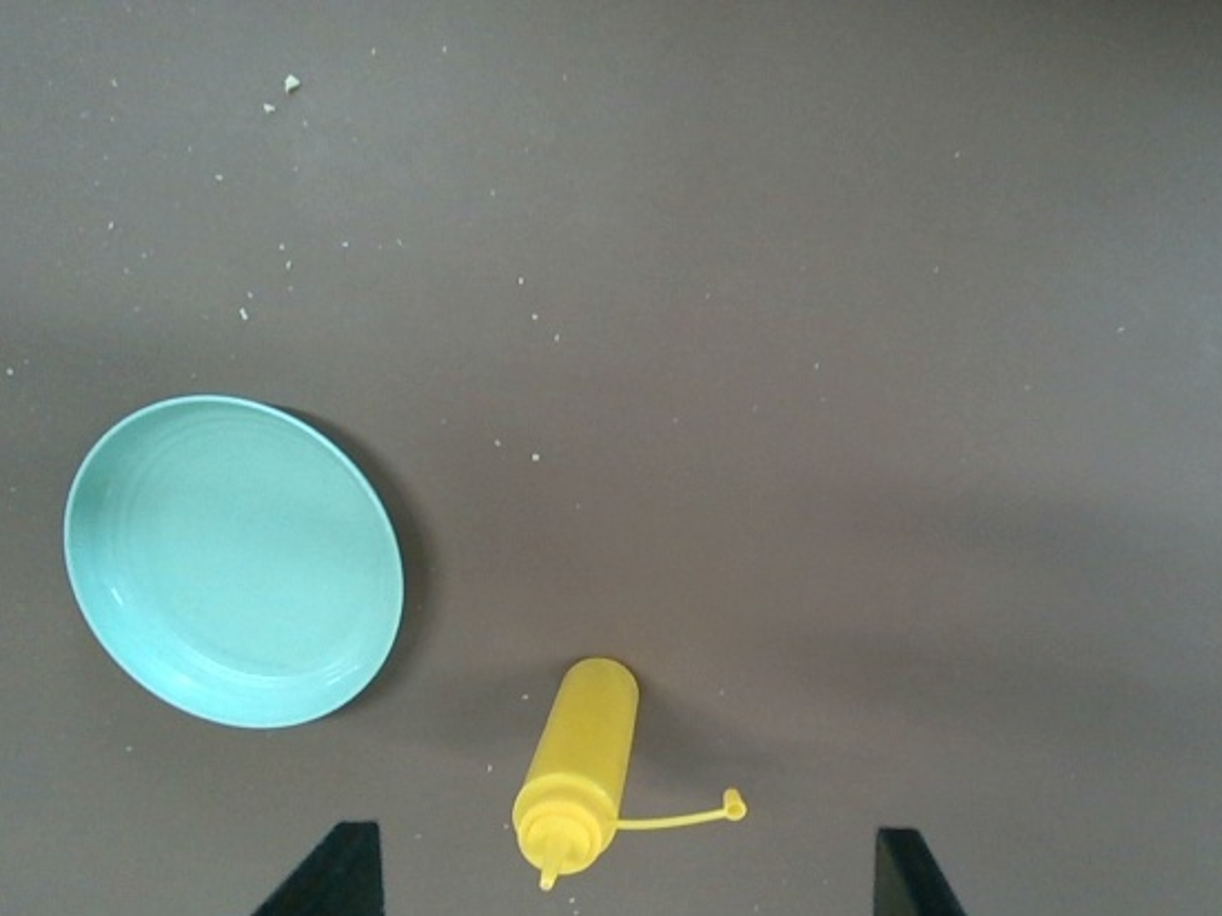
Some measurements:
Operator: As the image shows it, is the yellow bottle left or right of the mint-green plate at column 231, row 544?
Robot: right
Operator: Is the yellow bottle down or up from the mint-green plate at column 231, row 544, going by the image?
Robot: down
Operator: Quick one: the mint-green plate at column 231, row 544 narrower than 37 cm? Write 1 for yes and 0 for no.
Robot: 1
